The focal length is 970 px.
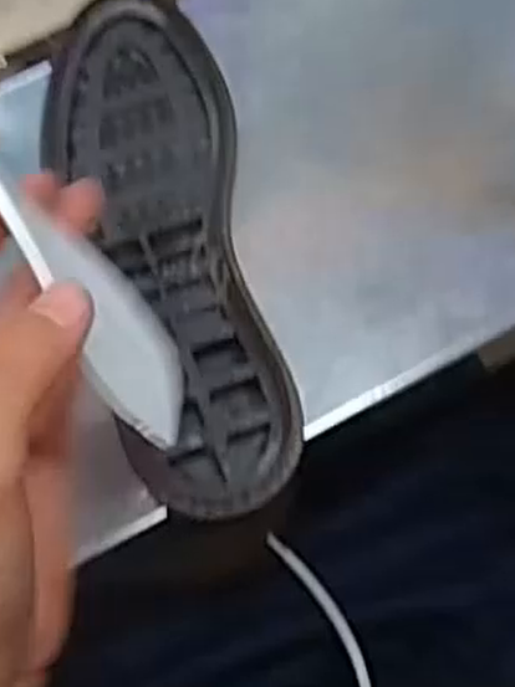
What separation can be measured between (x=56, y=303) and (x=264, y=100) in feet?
0.809

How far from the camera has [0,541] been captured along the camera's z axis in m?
0.248

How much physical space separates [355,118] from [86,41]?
13.8cm

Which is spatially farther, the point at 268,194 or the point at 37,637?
the point at 268,194

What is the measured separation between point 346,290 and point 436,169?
77mm

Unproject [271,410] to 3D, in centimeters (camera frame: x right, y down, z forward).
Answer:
(0.5, 2.6, 39.9)

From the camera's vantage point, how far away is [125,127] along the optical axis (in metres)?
0.462

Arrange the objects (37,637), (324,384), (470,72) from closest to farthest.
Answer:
1. (37,637)
2. (324,384)
3. (470,72)

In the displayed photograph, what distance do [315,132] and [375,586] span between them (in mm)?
221

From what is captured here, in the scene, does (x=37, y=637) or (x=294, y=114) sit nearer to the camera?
(x=37, y=637)

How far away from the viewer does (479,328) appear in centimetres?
44.3

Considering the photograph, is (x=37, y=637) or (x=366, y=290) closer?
(x=37, y=637)

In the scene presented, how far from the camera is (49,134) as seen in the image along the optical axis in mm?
455

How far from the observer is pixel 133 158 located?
45.7cm

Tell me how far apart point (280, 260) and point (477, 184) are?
0.103m

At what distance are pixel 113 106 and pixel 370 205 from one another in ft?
0.438

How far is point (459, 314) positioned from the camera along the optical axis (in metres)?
0.446

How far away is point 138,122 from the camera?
1.518ft

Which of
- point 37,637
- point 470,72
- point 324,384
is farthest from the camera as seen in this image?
point 470,72

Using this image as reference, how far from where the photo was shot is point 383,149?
1.542 ft

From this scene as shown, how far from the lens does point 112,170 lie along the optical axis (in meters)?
0.455

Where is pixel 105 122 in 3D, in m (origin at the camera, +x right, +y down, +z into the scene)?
(-0.074, -0.108, 0.461)

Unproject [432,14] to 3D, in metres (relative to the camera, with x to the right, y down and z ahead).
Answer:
(0.088, -0.166, 0.480)
